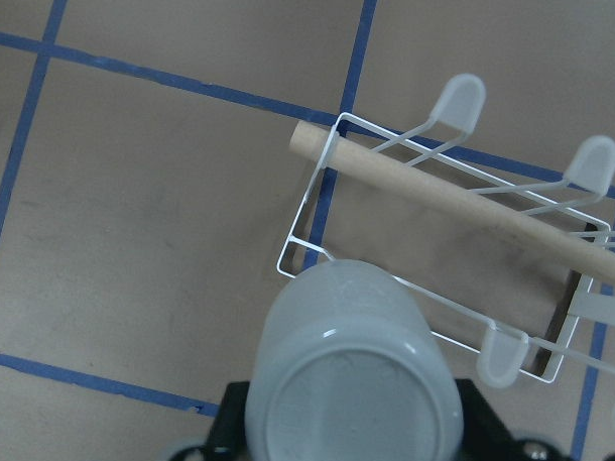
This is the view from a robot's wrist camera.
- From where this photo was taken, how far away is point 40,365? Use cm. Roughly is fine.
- 36 cm from the camera.
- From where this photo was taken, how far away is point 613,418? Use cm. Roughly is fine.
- 37 cm from the camera.
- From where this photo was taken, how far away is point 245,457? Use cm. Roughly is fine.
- 14 cm from the camera.
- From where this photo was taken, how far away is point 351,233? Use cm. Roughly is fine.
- 37 cm from the camera.
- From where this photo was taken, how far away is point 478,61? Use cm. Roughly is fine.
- 38 cm from the camera.
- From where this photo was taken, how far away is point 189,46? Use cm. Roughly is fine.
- 37 cm from the camera.
